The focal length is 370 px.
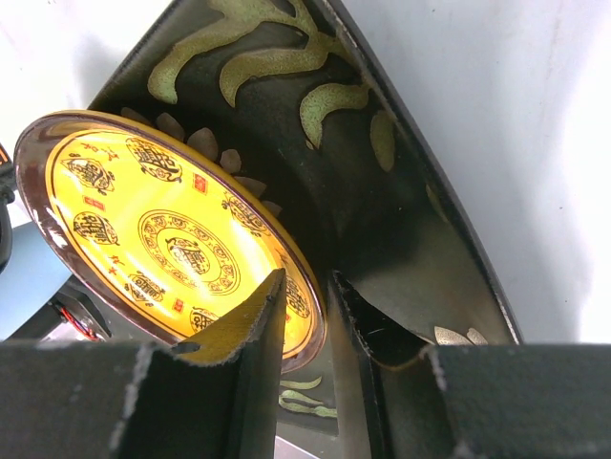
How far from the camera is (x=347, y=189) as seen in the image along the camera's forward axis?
0.425ft

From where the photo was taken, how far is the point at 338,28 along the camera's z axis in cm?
9.8

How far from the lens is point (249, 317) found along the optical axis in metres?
0.094

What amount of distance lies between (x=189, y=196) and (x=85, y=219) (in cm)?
6.8

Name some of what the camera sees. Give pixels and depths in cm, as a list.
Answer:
- dark plate [382,192]: 12.3 cm

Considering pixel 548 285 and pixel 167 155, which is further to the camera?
pixel 167 155

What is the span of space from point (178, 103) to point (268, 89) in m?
0.039

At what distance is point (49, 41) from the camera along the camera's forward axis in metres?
0.164

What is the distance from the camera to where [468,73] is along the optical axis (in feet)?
0.288

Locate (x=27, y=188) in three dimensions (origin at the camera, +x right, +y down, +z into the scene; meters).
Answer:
(-0.123, -0.017, 0.165)

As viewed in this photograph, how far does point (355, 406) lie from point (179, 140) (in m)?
0.118

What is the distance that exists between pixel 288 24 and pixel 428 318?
0.377 feet

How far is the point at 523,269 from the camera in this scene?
0.369ft

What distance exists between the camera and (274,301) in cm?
10.7

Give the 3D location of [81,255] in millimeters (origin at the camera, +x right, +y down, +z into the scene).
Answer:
(-116, 15, 194)

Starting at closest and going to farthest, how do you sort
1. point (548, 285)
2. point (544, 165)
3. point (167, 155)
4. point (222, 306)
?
point (544, 165)
point (548, 285)
point (167, 155)
point (222, 306)

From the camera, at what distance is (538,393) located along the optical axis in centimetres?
3.0

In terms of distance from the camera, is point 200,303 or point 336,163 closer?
point 336,163
